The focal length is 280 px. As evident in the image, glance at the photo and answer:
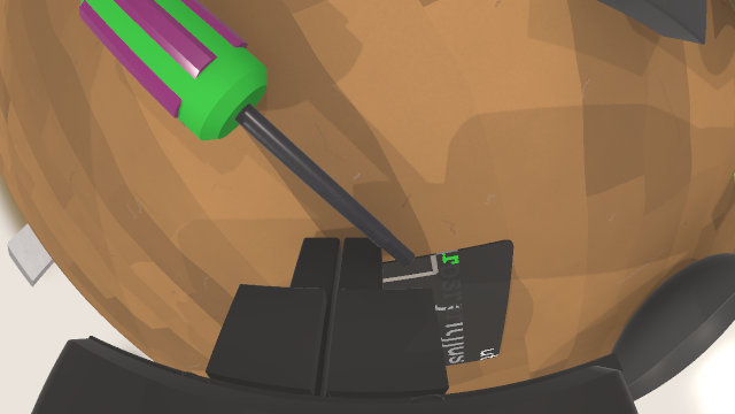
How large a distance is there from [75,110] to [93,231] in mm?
73

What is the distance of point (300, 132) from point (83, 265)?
0.21m

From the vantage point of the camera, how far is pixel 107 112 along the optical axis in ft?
0.23

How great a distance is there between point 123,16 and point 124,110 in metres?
0.05

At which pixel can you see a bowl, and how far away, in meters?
(656,317), 0.076 meters

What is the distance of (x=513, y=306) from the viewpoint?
104mm

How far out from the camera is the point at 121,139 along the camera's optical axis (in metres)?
0.07

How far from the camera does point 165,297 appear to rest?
0.411ft

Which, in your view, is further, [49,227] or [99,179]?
[49,227]

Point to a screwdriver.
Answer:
(214, 87)

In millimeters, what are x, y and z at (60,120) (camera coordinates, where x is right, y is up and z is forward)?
(-143, 40, 69)

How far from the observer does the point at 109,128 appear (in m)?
0.07

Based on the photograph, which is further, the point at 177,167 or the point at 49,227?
the point at 49,227

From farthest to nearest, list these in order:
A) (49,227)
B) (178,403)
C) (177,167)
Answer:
(49,227)
(177,167)
(178,403)

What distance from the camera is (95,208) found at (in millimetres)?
95

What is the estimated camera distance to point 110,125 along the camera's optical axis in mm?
72

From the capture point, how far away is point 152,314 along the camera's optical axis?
5.60 inches

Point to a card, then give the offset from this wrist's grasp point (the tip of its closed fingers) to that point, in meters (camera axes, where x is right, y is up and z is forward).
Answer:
(463,296), offset (0.045, -0.021, 0.010)

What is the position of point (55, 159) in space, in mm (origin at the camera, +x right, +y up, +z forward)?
(-165, 25, 81)

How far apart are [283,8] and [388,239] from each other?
2.50 inches
